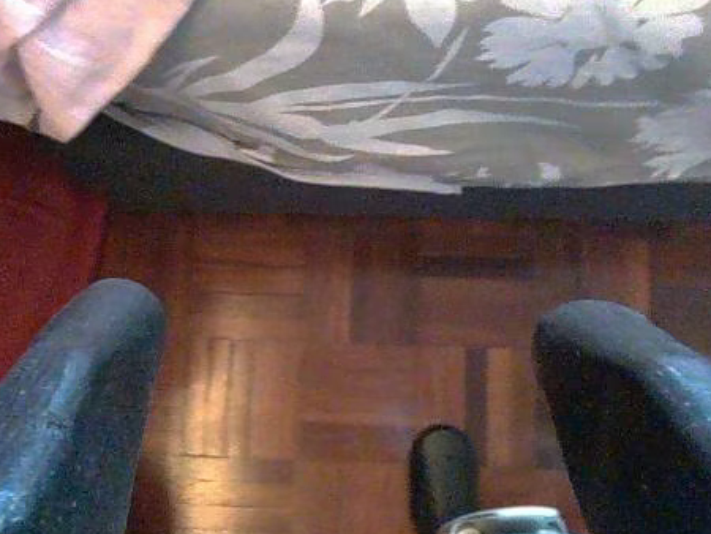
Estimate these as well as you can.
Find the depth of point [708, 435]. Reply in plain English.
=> About 66 millimetres from the camera.
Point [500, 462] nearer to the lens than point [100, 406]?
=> nope
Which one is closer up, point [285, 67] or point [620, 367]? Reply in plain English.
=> It looks like point [620, 367] is nearer.
